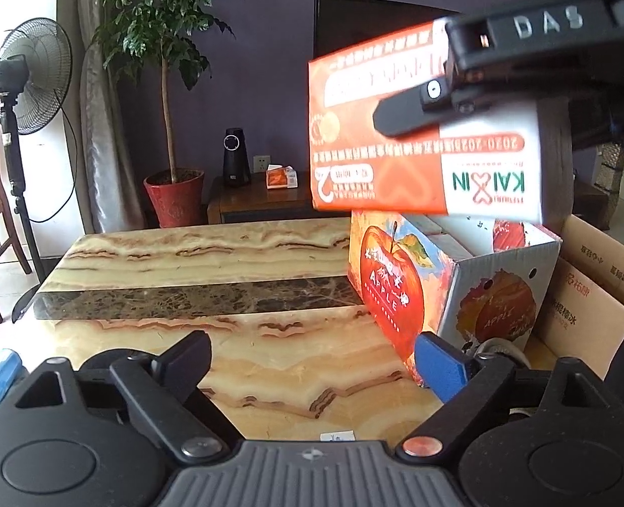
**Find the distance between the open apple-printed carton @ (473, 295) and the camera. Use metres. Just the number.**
0.427

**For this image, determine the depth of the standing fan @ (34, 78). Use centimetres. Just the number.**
94.3

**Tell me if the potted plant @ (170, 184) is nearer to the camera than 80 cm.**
no

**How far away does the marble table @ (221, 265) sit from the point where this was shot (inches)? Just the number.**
31.3

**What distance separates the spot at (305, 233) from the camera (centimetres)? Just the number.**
94.0

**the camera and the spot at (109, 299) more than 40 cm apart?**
yes

